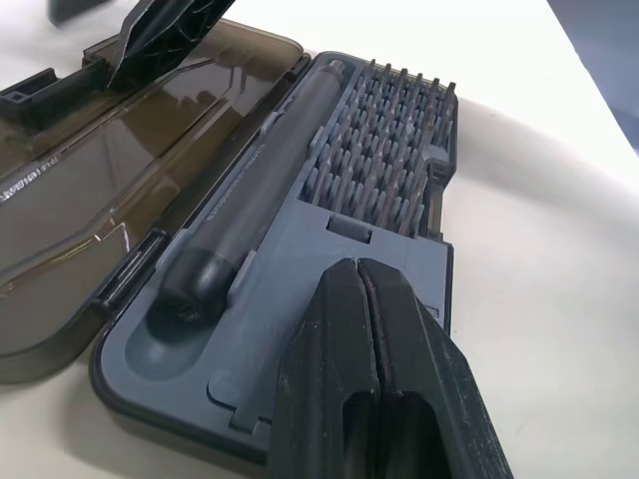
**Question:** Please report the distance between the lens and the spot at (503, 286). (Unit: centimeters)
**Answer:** The spot at (503, 286) sits about 14.9 cm away.

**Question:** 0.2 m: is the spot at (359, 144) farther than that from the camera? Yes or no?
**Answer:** no

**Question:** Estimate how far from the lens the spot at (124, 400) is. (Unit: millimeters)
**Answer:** 83 mm.

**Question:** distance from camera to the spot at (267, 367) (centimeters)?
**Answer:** Somewhere near 8.5 cm.

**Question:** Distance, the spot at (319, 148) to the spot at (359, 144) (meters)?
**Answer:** 0.017 m

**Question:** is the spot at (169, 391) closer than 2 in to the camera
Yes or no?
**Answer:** no

